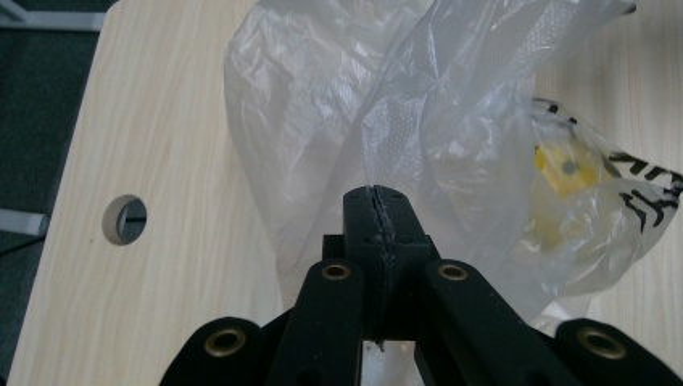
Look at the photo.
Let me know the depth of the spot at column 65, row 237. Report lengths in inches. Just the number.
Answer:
13.4
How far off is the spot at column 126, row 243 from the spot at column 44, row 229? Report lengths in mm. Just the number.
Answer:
1069
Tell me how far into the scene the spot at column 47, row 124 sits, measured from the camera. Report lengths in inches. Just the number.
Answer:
48.1
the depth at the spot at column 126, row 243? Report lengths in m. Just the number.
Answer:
0.333
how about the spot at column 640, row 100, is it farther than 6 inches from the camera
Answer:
Yes.
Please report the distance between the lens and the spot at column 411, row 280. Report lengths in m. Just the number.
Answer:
0.082
